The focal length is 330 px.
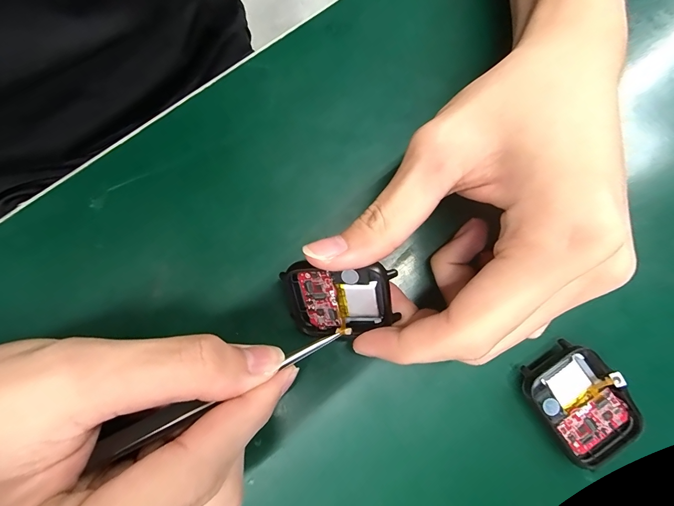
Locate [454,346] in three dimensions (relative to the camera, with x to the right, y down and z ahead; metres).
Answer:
(0.039, 0.031, 0.109)

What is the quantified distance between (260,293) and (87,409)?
7.7 cm

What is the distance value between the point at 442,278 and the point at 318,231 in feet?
0.204

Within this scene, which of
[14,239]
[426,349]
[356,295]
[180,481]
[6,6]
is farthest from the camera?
[6,6]

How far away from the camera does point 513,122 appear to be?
0.113 meters

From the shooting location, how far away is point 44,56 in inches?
10.32

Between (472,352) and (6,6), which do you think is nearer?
(472,352)

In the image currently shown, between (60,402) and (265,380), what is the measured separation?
59 millimetres

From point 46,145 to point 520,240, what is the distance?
0.395 m

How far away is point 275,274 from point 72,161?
303 millimetres

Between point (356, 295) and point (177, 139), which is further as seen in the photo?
point (177, 139)

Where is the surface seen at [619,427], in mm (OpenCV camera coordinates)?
(122, 76, 144)

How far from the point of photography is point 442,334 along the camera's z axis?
112 millimetres

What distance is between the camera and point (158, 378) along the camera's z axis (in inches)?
4.08

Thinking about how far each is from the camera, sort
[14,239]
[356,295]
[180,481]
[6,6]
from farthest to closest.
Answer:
1. [6,6]
2. [14,239]
3. [356,295]
4. [180,481]

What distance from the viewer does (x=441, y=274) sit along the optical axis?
0.150 metres

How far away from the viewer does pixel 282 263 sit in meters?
0.160

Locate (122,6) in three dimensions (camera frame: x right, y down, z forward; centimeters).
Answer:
(-17.4, -20.0, 26.8)

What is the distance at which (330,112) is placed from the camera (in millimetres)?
178

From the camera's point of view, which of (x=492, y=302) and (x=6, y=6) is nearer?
(x=492, y=302)

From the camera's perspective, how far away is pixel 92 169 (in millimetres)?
170

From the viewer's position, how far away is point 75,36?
26.7 cm
